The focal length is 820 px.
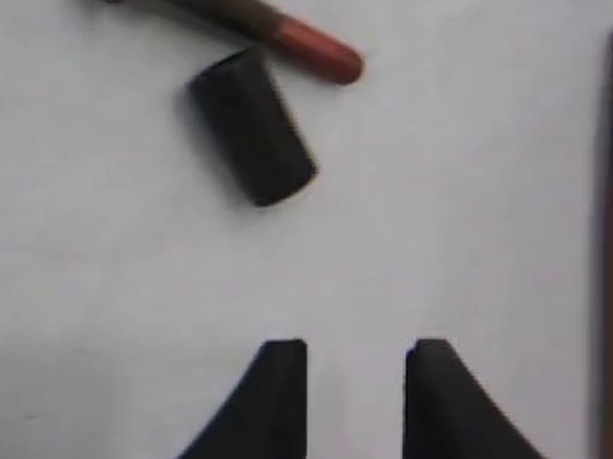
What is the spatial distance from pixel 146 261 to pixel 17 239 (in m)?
0.028

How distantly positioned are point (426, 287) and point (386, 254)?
1.8cm

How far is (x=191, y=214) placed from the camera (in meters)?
0.196

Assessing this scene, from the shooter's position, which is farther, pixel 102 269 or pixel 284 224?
pixel 284 224

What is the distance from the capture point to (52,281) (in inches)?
7.12

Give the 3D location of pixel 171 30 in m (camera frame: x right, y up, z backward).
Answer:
(-0.031, 0.046, -0.191)

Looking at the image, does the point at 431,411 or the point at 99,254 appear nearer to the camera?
the point at 431,411

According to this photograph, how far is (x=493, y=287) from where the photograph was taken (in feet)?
0.818

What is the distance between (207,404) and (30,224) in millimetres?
60

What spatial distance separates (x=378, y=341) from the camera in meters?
0.227

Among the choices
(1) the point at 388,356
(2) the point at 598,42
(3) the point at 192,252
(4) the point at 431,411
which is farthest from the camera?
(2) the point at 598,42

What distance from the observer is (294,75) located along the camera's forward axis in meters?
0.209

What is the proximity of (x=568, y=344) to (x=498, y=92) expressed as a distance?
87 millimetres

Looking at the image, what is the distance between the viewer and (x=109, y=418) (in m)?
0.189

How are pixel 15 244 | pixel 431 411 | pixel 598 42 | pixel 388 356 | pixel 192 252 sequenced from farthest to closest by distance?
pixel 598 42, pixel 388 356, pixel 192 252, pixel 15 244, pixel 431 411

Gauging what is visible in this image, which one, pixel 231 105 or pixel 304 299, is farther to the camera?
pixel 304 299

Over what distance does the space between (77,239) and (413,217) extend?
0.094m

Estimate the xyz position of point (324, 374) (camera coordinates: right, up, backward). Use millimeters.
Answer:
(5, -38, -218)

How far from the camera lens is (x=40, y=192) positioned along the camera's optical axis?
0.178 meters

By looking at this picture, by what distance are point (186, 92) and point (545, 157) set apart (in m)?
0.124

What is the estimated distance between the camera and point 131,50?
187 millimetres

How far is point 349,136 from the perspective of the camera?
0.718 feet

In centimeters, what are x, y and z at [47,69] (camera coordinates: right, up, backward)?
(-5.5, 3.4, -17.8)
